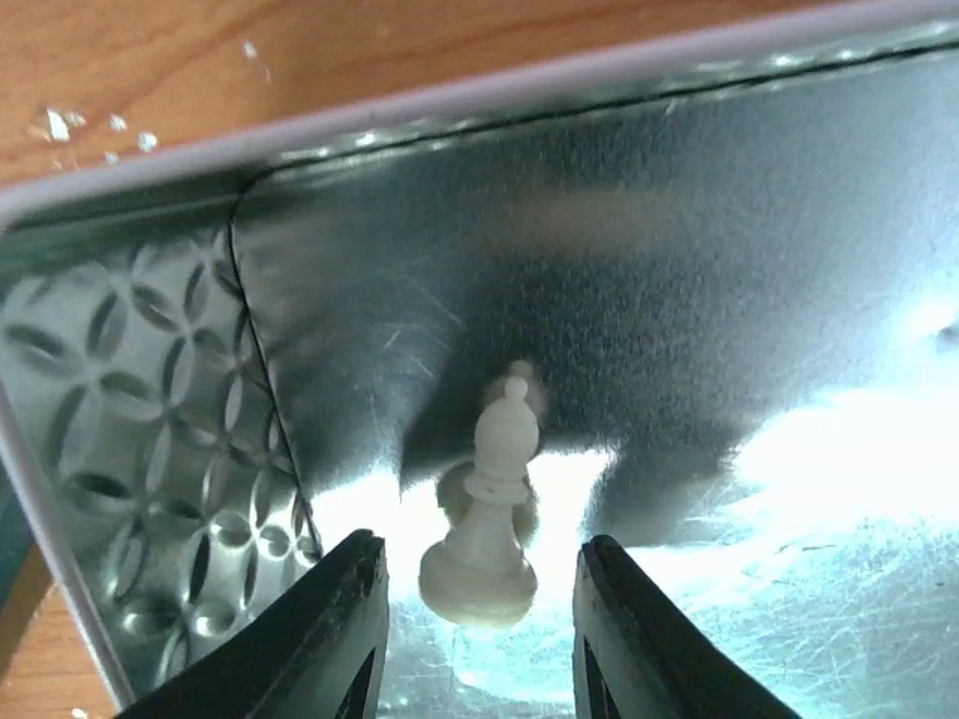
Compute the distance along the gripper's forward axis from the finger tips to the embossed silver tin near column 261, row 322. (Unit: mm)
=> 20 mm
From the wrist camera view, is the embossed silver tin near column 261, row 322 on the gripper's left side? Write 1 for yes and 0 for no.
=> 1
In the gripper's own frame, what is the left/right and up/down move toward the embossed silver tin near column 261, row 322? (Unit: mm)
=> 38 mm left, then 33 mm up
